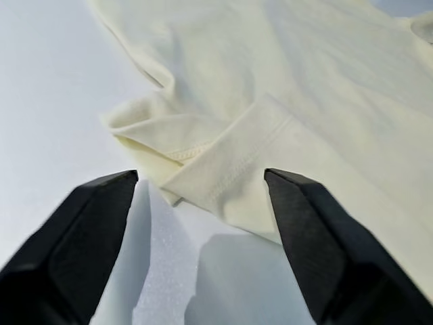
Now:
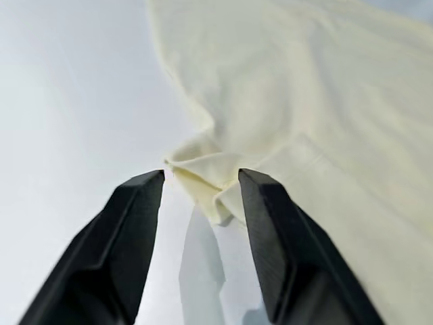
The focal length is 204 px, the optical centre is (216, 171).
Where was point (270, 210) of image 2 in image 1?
on the gripper
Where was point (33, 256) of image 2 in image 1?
out of view
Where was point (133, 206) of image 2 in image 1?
on the gripper
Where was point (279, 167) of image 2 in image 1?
[164, 195]
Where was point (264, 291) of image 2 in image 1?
on the gripper
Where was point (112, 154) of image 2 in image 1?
out of view
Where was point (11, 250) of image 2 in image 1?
out of view
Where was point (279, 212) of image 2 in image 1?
on the gripper
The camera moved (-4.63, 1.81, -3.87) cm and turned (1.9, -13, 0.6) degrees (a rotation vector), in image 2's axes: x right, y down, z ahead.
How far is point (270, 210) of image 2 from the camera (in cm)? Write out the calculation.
In image 1: it moves with the camera, so can't triangulate
Estimated depth ≈ 6.4 cm
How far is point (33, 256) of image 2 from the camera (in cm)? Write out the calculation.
In image 1: out of view, so can't triangulate
Estimated depth ≈ 12.0 cm
